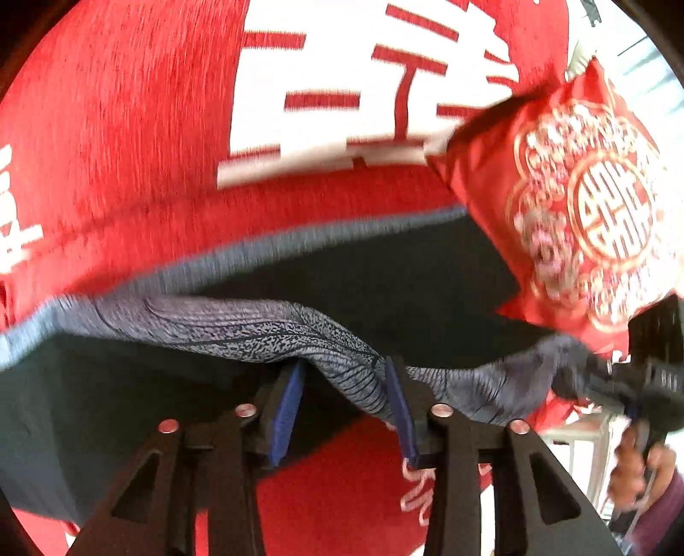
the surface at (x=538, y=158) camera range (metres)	0.240
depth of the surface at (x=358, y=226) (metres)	0.258
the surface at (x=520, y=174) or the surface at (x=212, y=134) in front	surface at (x=212, y=134)
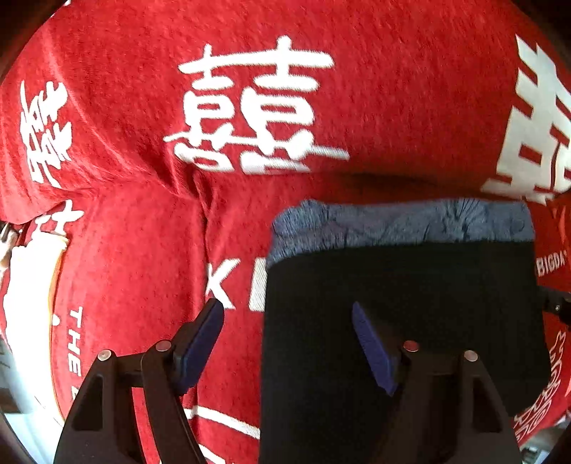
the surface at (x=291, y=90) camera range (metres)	0.152
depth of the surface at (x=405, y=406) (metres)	0.045
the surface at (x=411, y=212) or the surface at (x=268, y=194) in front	surface at (x=411, y=212)
